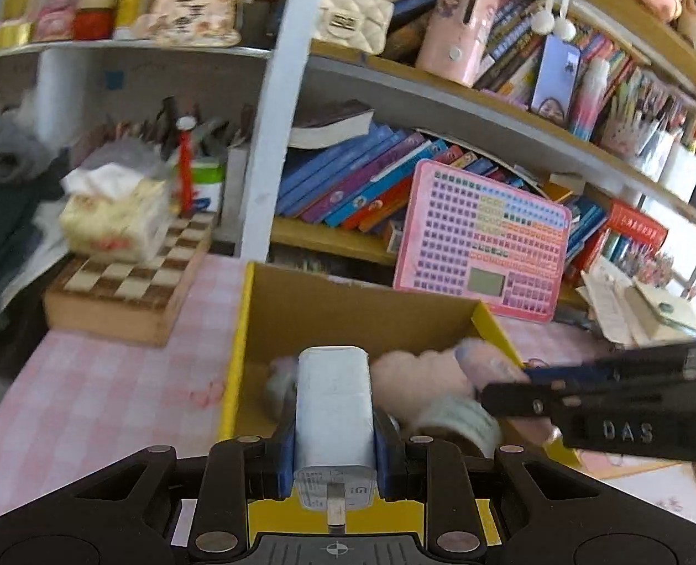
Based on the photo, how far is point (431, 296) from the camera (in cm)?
40.3

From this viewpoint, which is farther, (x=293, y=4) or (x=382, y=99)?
(x=382, y=99)

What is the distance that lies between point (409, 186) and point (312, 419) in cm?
59.7

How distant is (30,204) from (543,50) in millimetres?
798

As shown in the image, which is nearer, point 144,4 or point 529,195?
point 144,4

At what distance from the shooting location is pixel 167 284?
41.9 cm

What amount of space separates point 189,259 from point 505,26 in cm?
60.3

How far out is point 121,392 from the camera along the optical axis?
334 millimetres

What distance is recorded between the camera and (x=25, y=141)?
1.340 feet

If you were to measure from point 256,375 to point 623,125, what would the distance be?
0.729 m

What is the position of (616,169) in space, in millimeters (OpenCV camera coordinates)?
(487, -217, 620)

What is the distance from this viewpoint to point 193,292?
0.502 meters

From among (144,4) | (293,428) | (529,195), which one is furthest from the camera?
(529,195)

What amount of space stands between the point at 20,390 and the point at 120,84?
0.689 metres

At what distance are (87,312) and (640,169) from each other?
85.3 centimetres

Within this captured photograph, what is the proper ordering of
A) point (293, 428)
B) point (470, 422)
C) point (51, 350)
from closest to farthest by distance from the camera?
point (293, 428) → point (470, 422) → point (51, 350)

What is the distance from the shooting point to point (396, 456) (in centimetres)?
9.5

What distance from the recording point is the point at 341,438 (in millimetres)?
115

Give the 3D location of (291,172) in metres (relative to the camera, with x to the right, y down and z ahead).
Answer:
(-0.091, -0.179, 0.649)

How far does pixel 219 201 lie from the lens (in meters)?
0.640

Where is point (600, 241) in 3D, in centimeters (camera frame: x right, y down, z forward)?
(52.8, -9.8, 74.9)

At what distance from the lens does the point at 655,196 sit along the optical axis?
0.748 m

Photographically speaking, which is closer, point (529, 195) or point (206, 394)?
point (206, 394)
